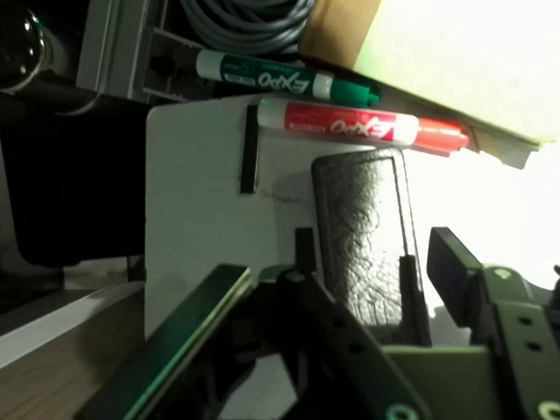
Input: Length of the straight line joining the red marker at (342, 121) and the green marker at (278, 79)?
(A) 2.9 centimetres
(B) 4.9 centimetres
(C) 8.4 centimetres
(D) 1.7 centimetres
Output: (B)
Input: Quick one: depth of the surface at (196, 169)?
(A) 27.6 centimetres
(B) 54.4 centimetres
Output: (A)
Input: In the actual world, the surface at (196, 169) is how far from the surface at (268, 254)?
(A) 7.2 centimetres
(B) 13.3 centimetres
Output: (A)
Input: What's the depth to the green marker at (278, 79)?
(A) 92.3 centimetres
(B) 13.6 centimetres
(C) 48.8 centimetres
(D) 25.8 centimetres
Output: (D)
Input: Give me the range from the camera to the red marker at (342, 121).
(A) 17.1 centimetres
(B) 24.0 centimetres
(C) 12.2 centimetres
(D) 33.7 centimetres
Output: (B)
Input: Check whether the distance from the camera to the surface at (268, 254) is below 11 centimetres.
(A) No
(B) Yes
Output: (A)
